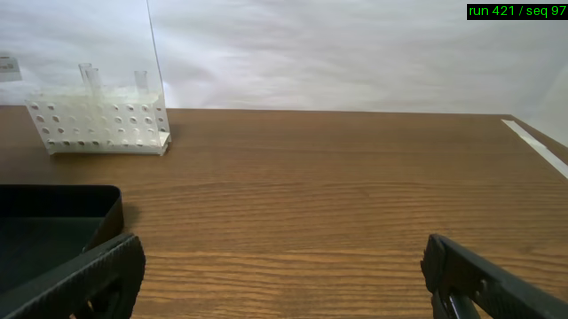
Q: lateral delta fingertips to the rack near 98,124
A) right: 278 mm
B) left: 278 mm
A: B) left: 278 mm
